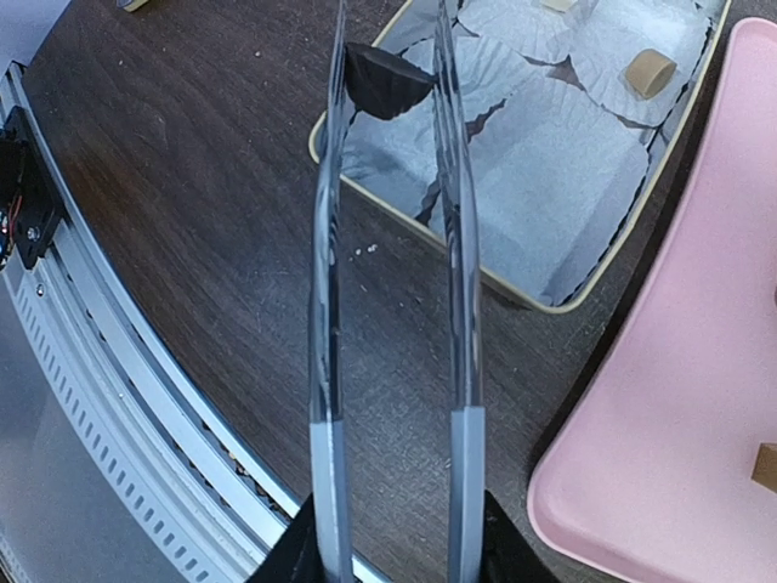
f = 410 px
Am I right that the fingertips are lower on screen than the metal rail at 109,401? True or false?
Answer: True.
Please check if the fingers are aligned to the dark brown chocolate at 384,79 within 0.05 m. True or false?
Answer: false
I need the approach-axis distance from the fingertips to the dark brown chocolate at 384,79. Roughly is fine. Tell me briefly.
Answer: Close to 0.06 m.
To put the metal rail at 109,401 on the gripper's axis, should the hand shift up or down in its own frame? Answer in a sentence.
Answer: Move down.
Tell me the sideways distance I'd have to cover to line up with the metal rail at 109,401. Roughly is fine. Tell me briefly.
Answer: From here, 0.20 m left.
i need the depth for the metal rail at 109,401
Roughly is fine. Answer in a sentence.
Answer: I'd say 0.23 m.
